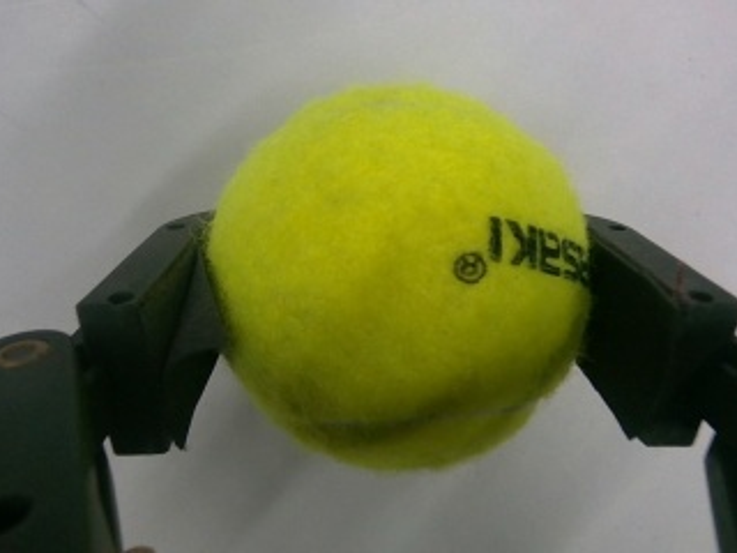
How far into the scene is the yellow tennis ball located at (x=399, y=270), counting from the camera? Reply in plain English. I'd estimate 7.7 cm.
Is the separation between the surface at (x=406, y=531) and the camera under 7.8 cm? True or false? false
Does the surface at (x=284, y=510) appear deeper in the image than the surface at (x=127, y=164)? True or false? true
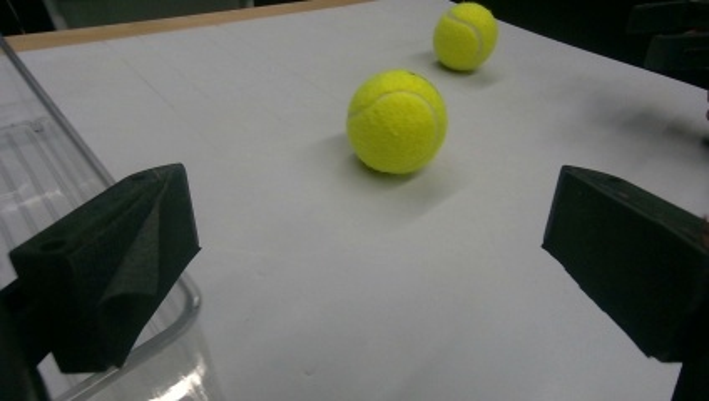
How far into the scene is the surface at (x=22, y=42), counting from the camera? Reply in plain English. I'd estimate 34.0 cm.
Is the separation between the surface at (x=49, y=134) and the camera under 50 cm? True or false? true
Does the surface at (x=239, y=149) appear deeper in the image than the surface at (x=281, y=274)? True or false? true
